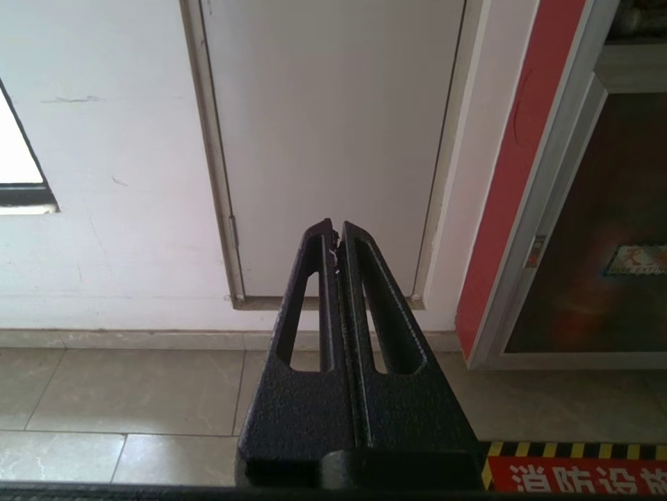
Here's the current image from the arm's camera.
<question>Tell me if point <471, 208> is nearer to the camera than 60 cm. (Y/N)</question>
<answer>N.</answer>
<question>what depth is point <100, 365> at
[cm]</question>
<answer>135.2 cm.</answer>
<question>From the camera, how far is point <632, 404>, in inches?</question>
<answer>51.0 in.</answer>
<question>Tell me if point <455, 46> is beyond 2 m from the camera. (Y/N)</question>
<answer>N.</answer>
